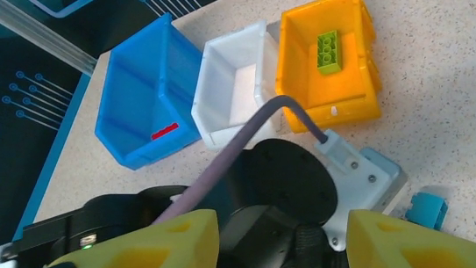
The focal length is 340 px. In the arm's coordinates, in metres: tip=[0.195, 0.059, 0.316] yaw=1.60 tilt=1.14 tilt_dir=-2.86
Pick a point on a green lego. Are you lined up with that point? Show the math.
Green lego: at (328, 51)
Spot straight below the gripper: below the picture
Error right in the picture ≈ -0.074 m
Error up in the picture ≈ 0.334 m
Picture right, in the arm's axes = (cos(yaw), sin(yaw)) = (cos(1.60), sin(1.60)) = (-0.029, 1.000)
Picture up, in the arm's axes = (-sin(yaw), cos(yaw)) = (-1.000, -0.029)
Move = error right × picture right + error up × picture up = -0.074 × (-0.029, 1.000) + 0.334 × (-1.000, -0.029) = (-0.332, -0.084) m
Target = tip + move = (0.195, 0.059) + (-0.332, -0.084) = (-0.137, -0.025) m
Distance to move = √((-0.332)² + (-0.084)²) = 0.342 m
Lined up (within 0.02 m)? 0.342 ≥ 0.02, so no
